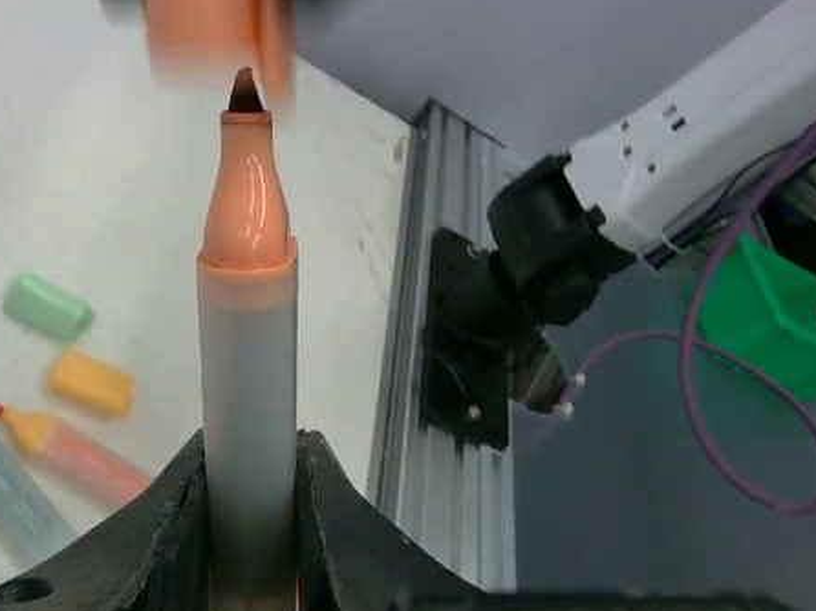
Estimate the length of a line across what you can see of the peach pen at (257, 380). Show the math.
Real size: about 1.4 cm
Edges: (202, 380), (295, 380)
Size in pixels = 295 - 202 = 93 px
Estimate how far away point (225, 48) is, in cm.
8.6
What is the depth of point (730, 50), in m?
0.383
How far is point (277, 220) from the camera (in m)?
0.099
